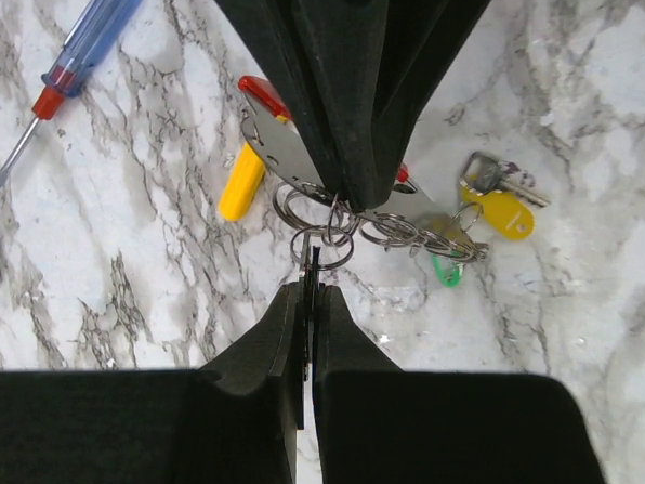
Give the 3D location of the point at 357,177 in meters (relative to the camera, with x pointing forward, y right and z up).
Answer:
(0.116, 0.010, 0.018)

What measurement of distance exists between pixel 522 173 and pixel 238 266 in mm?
196

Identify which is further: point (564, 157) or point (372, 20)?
point (564, 157)

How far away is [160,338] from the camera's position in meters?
0.330

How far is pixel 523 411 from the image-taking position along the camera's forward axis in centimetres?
3.1

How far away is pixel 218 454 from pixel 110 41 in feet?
1.127

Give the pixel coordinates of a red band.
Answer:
(260, 89)

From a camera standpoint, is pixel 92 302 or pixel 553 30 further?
pixel 92 302

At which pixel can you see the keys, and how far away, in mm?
[499, 209], 250 mm

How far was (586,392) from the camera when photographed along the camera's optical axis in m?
0.252

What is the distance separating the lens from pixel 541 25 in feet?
0.775

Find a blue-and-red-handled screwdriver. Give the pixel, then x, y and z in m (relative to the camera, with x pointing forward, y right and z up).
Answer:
[83, 53], at (0.303, -0.170, 0.134)

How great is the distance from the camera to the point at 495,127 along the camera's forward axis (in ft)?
0.816

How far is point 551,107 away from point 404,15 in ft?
0.618

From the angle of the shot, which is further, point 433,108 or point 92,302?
point 92,302

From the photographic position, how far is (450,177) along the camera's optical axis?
10.18 inches

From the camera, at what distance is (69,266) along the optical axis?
346 millimetres

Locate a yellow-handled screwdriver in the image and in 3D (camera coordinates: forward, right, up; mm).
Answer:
(242, 182), at (280, -52, 39)

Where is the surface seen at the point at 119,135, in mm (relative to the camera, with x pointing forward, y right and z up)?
(319, -152, 79)

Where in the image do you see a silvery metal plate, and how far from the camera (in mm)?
[277,155], 143 mm

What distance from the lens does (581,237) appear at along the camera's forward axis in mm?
243

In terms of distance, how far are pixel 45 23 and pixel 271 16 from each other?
13.47 inches
